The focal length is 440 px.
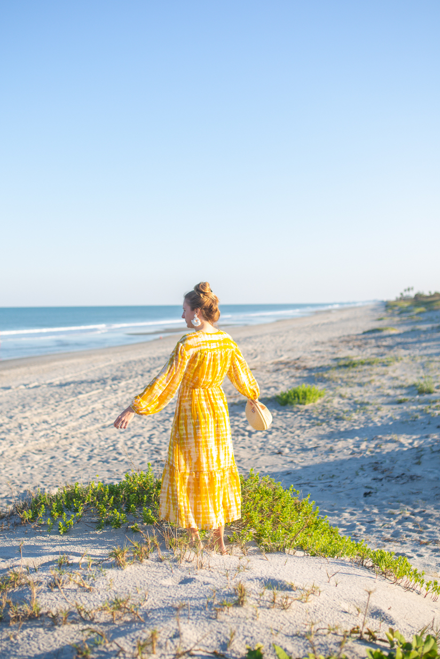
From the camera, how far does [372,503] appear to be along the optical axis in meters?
5.30

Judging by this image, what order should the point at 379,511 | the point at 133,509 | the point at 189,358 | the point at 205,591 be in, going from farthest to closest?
the point at 379,511
the point at 133,509
the point at 189,358
the point at 205,591

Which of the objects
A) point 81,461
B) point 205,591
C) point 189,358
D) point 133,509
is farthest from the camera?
point 81,461

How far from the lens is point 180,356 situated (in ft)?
10.9

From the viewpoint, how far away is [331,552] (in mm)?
3650

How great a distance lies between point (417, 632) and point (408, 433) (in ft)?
16.7

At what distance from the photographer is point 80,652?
7.04 ft

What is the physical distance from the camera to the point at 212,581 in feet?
9.37

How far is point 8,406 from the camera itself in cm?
1145

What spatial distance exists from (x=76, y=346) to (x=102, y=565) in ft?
87.3

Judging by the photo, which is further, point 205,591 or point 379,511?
point 379,511

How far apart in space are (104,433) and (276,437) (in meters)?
3.36

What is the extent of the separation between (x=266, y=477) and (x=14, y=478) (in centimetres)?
405

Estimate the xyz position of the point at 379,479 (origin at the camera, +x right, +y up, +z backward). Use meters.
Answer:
(2.08, -1.94, -5.93)

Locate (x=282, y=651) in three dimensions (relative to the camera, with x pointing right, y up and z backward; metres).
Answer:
(0.28, -1.45, -2.11)

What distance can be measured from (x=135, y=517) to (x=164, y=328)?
42.9 metres

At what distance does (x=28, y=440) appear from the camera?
8553mm

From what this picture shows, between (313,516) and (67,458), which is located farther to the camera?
(67,458)

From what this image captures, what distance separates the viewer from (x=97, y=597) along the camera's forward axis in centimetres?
262

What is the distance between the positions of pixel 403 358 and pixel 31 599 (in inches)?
534

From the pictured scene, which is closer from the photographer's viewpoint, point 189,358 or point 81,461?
point 189,358

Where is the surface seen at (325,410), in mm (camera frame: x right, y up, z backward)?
(2161, -1648, -9215)

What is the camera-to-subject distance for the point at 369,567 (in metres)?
3.54
